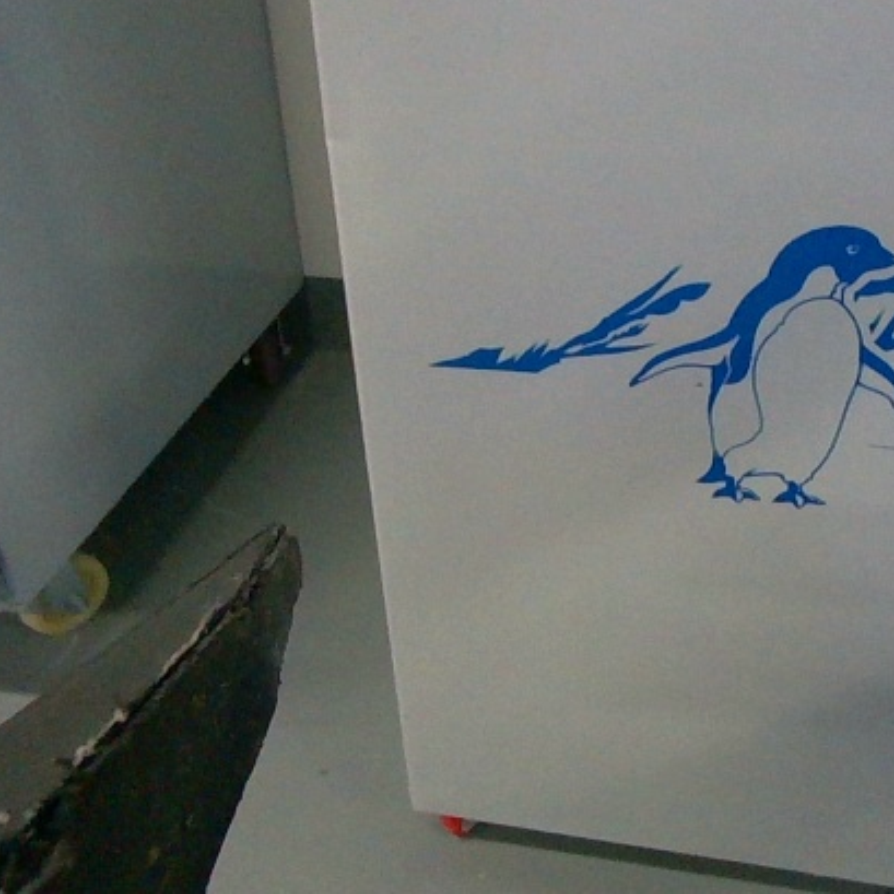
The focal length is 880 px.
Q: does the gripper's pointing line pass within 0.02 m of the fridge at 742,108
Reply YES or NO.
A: NO.
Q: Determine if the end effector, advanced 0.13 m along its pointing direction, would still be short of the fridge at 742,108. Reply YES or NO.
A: YES.
